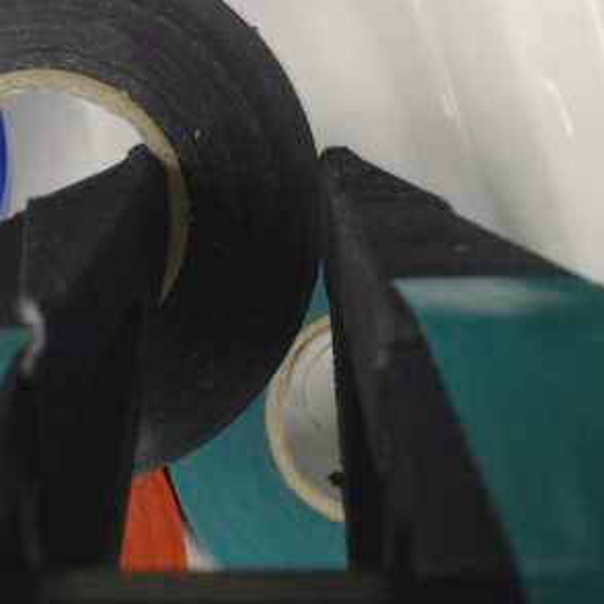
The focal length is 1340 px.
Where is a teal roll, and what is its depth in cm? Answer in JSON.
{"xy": [251, 522], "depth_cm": 22.1}
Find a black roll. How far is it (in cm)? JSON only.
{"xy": [101, 13], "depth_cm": 15.4}
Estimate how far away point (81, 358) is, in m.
0.103
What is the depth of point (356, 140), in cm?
26.3
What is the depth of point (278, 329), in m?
0.157
